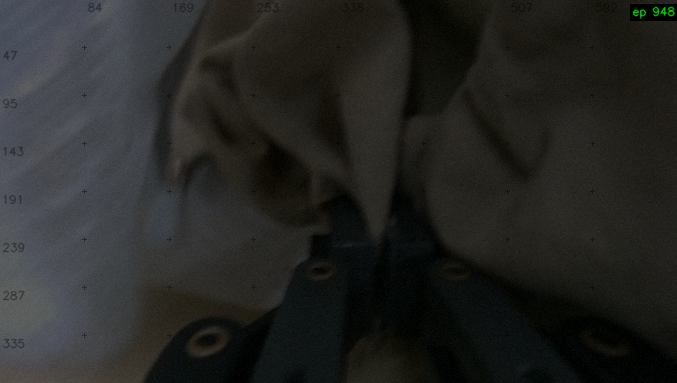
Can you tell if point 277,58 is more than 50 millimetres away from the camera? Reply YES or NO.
YES
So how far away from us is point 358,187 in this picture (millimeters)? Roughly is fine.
Roughly 83 millimetres from the viewpoint.
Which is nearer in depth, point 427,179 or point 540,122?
Point 540,122, by the look of it.
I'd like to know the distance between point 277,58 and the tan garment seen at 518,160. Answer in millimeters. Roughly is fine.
About 58 millimetres apart.
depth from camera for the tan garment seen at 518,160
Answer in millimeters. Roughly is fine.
Depth: 65 millimetres.
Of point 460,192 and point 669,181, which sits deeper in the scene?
I'd go with point 460,192.
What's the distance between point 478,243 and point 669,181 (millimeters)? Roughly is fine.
Somewhere around 32 millimetres.
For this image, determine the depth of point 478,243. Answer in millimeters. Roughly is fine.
Depth: 71 millimetres.
